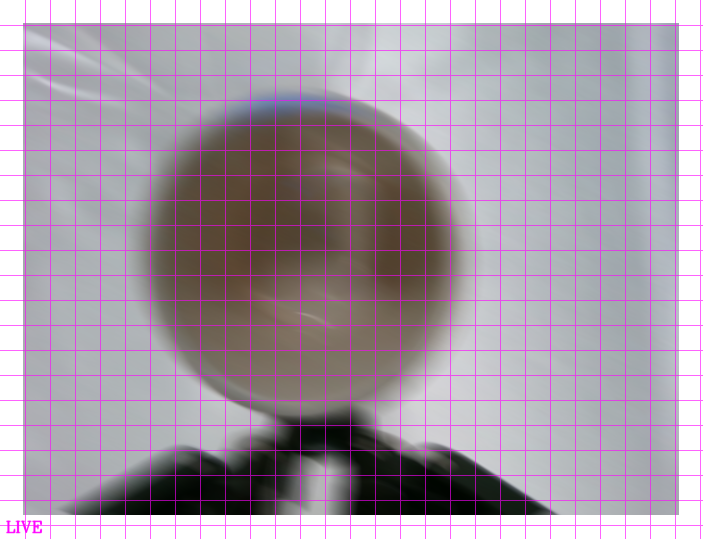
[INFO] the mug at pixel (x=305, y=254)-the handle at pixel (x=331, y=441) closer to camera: handle
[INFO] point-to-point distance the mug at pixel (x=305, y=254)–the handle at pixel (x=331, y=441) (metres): 0.093
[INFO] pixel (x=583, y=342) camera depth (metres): 0.289
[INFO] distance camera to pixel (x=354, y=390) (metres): 0.124
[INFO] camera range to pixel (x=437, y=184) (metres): 0.128
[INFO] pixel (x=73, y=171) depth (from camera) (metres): 0.271
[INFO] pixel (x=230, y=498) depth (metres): 0.089
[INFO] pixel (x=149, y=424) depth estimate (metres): 0.286
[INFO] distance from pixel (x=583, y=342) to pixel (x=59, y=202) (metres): 0.386
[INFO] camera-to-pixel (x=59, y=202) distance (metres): 0.272
